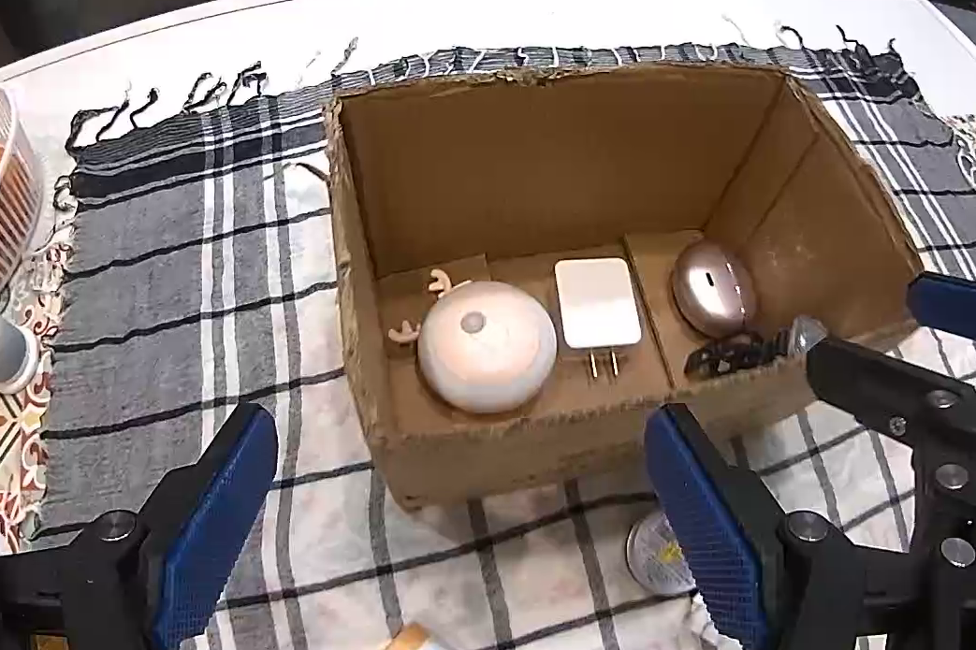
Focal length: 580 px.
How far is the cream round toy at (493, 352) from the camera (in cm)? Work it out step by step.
Real span ≈ 6.8 cm
Opposite edges: (431, 307), (541, 387)
Apparent span = sqrt((541 - 431)^2 + (387 - 307)^2) = 136 px
Depth = focal length * real span / apparent span = 580 * 6.8 / 136 = 29.0 cm
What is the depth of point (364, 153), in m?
0.254
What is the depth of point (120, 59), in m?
0.482
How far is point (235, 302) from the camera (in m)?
0.341
